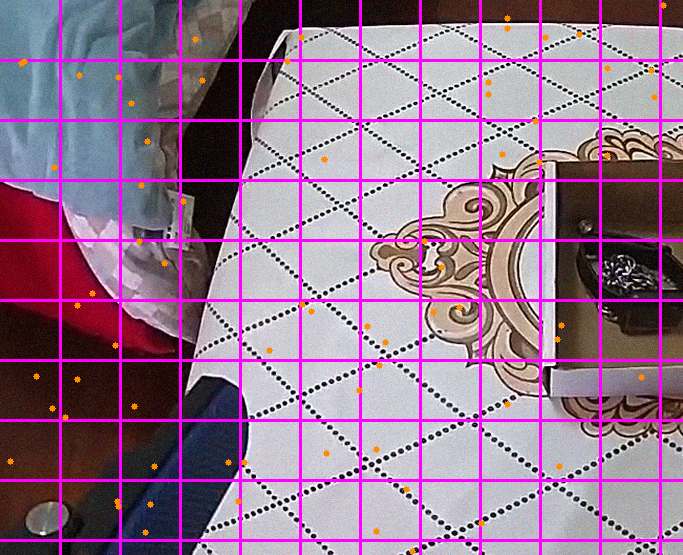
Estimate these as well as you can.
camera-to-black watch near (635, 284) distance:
0.347 m.
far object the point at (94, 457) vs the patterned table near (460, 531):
The point at (94, 457).
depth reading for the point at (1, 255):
0.669 m.
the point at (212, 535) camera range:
0.383 m.
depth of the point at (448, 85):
0.472 m.
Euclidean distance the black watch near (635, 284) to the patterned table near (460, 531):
0.177 m.
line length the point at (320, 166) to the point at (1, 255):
0.433 m.
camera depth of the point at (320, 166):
0.472 m.
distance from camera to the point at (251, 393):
0.415 m.
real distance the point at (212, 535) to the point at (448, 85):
0.363 m.
